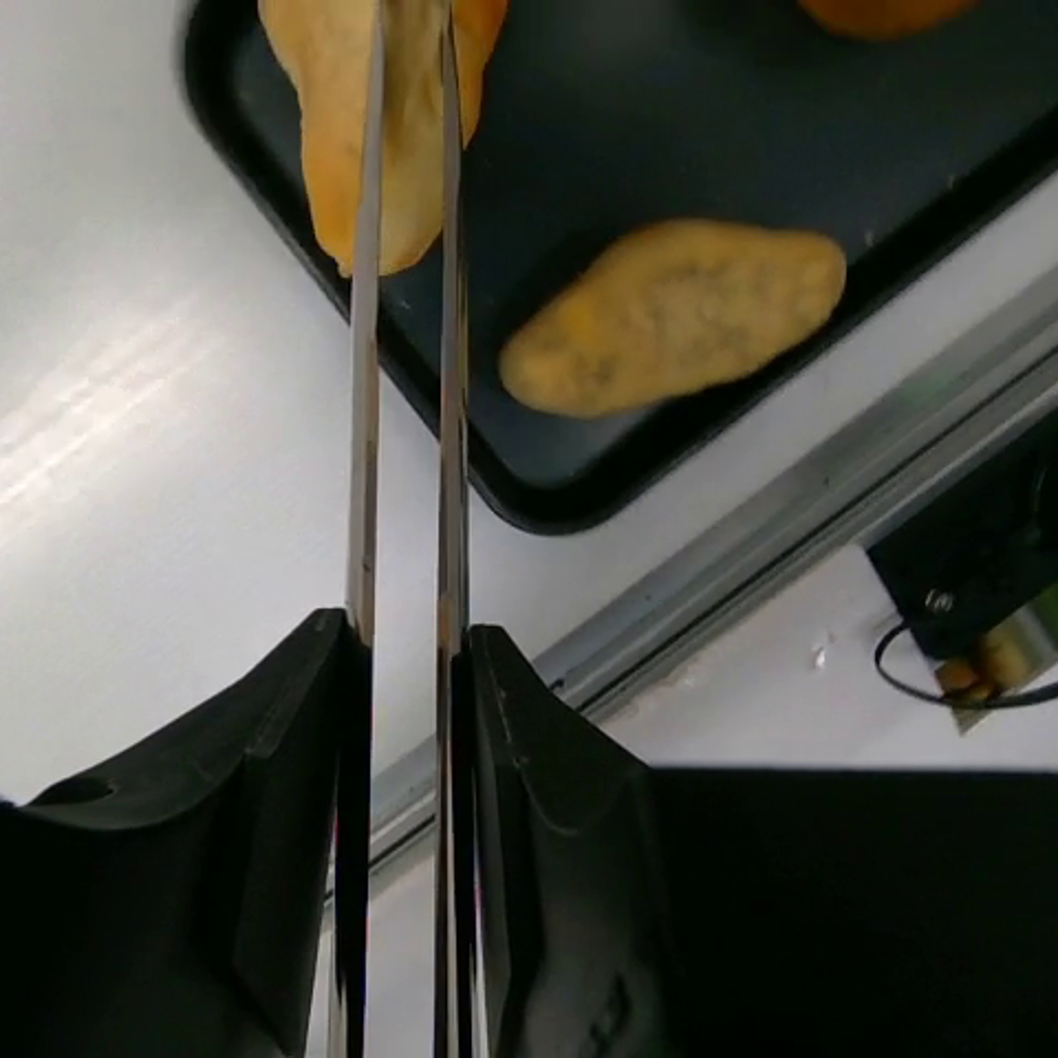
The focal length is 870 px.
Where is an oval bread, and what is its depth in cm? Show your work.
Pixel: (693, 303)
Endpoints: (501, 360), (843, 257)
Apparent span = √((843 - 501)² + (360 - 257)²) = 357 px
Physical span ≈ 13.1 cm
Distance = focal length × physical span / apparent span = 870 × 13.1 / 357 = 31.9 cm
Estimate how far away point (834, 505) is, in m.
0.40
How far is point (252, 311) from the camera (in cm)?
33.0
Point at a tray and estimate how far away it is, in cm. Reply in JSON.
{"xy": [633, 111], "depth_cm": 32.9}
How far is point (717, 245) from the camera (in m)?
0.31
